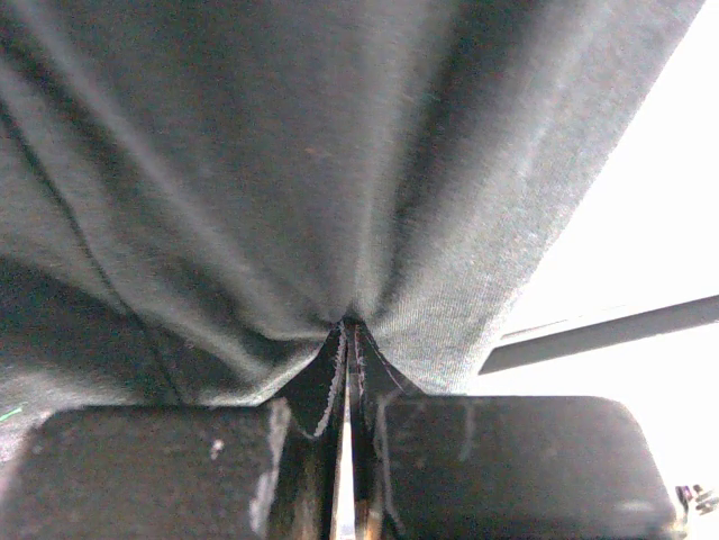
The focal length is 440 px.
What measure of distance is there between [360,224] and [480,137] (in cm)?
3.4

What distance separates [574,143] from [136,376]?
0.146 metres

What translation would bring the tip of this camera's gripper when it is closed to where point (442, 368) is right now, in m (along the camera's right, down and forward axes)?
(0.035, 0.019, 0.020)

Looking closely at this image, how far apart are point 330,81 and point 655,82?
6.3 centimetres

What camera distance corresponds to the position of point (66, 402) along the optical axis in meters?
0.144

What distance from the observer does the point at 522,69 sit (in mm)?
80

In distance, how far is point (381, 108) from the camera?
0.084 m

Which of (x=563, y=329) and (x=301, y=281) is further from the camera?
(x=563, y=329)

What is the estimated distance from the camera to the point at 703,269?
0.142 metres

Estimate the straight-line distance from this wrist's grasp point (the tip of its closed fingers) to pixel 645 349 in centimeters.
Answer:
12.6

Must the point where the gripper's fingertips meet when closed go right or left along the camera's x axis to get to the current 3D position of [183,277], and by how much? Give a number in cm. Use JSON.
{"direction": "left", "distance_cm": 4.5}

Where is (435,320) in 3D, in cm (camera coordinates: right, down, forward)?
(2.4, 1.5, 14.3)

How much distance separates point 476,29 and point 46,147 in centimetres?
8.6

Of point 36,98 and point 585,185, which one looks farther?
point 585,185

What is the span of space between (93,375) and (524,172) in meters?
0.141

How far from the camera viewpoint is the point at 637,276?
14.3 cm

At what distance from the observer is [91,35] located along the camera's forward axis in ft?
0.229

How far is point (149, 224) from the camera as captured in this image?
0.105m

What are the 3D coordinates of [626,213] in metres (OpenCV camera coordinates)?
(0.071, -0.016, 0.117)

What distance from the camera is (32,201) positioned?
9.7 centimetres

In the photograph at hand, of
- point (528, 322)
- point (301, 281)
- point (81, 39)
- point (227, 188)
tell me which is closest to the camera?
point (81, 39)

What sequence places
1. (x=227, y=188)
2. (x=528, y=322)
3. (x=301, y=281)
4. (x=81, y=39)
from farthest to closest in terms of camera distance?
(x=528, y=322) > (x=301, y=281) > (x=227, y=188) > (x=81, y=39)

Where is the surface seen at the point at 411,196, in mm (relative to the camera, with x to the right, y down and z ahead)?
(12, -18, 105)

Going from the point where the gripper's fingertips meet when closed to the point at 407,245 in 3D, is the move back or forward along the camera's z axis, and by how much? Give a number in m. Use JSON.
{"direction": "back", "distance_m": 0.034}

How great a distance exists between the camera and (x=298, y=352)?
0.151 meters

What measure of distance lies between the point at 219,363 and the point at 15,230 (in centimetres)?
7.2

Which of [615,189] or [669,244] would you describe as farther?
[669,244]
